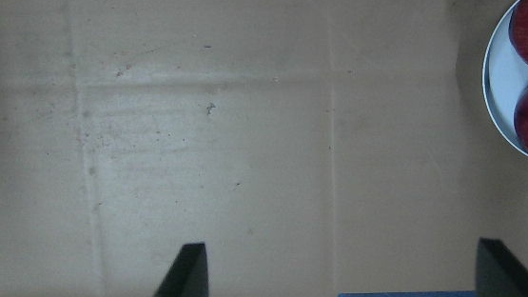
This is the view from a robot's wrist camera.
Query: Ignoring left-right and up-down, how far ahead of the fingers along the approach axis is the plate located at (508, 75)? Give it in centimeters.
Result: 26.4
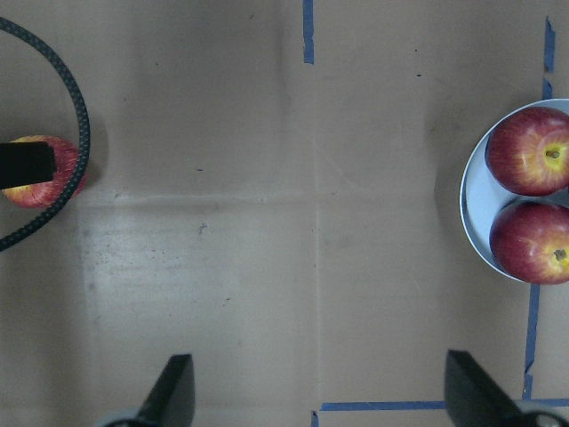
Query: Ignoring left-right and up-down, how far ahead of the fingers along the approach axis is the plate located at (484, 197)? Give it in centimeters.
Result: 25.7
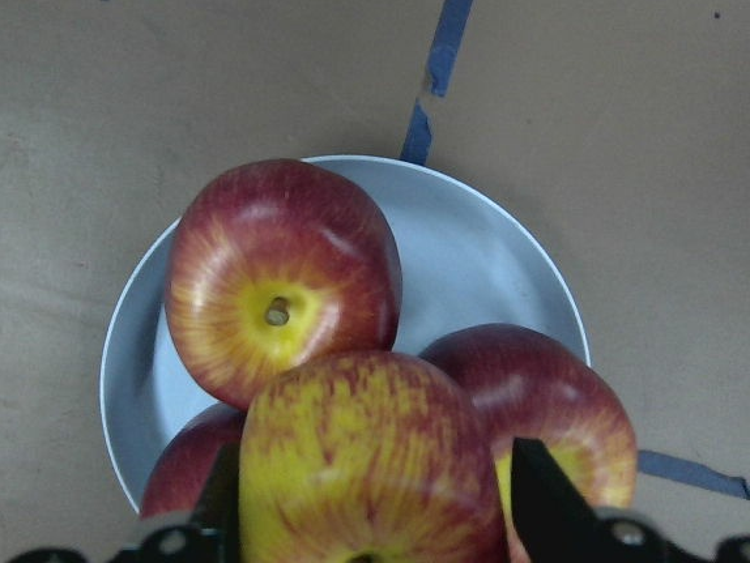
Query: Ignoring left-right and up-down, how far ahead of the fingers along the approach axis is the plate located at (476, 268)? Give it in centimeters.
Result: 7.4
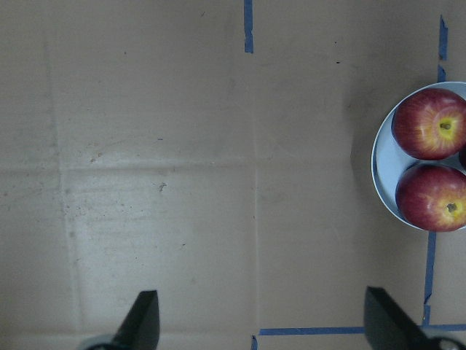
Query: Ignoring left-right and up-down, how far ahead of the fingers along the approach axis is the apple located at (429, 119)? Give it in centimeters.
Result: 20.0
